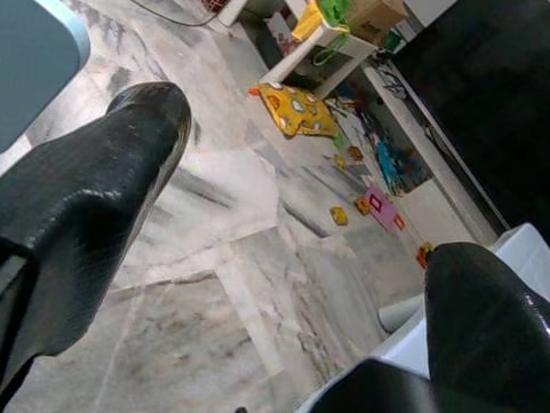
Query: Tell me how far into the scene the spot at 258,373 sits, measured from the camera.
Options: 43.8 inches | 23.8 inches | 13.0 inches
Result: 43.8 inches
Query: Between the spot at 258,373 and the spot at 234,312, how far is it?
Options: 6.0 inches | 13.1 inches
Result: 6.0 inches
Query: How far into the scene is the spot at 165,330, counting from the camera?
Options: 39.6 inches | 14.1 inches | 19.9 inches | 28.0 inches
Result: 39.6 inches
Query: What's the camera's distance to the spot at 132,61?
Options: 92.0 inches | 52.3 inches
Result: 52.3 inches
